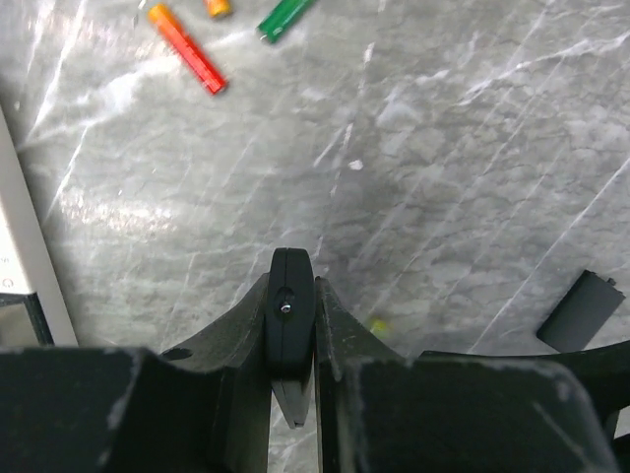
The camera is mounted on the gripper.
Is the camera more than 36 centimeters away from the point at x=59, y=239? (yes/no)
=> No
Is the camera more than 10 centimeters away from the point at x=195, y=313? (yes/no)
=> Yes
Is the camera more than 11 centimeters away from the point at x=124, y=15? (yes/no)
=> Yes
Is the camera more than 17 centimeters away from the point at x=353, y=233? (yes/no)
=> Yes
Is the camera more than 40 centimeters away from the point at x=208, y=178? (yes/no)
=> No
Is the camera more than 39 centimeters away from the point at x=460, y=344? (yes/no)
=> No
